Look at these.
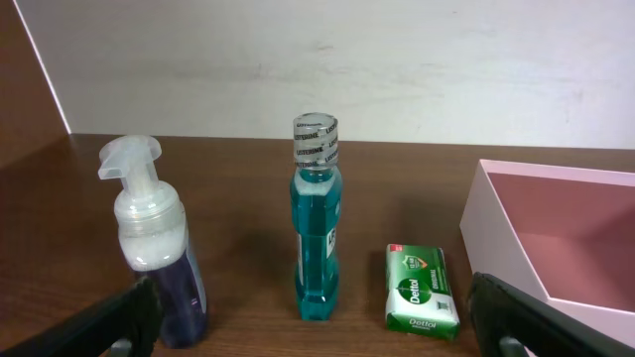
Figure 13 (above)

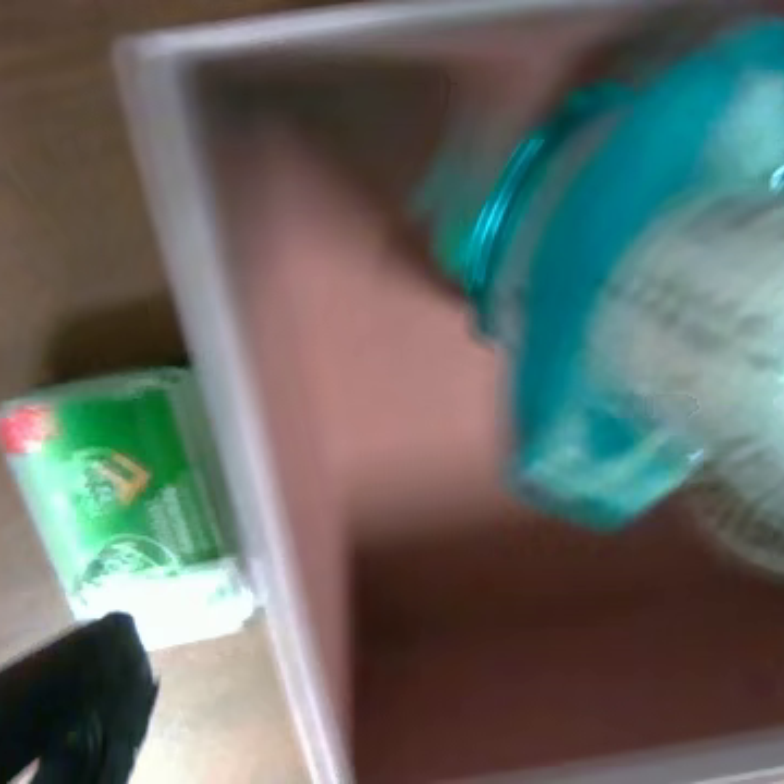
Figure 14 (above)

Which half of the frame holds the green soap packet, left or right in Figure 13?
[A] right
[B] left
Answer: A
